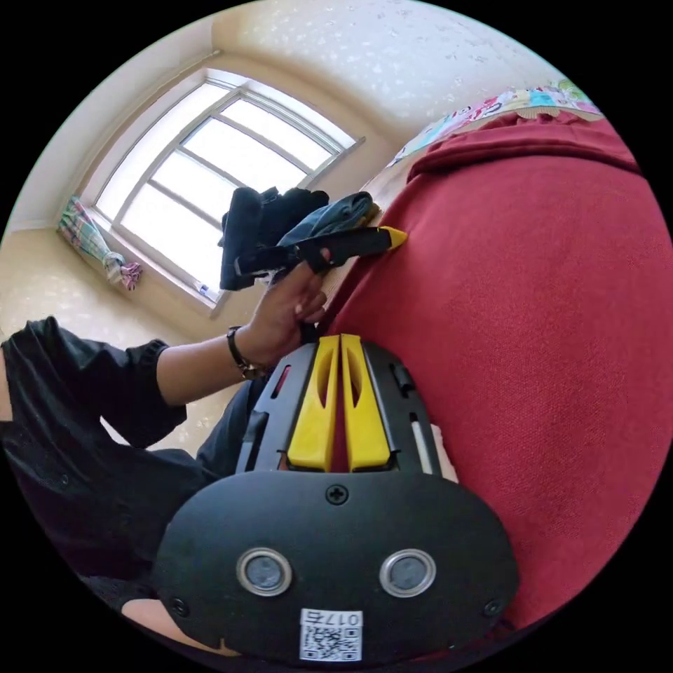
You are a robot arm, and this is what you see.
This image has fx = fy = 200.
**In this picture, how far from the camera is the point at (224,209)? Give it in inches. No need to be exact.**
Roughly 49 inches

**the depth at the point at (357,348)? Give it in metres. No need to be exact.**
Roughly 0.11 metres

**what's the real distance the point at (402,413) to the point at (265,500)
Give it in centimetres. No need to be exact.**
Roughly 6 centimetres

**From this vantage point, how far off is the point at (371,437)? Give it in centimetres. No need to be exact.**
Roughly 7 centimetres

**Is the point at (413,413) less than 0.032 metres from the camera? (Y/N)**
N

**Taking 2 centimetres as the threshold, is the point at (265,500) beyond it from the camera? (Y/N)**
Y

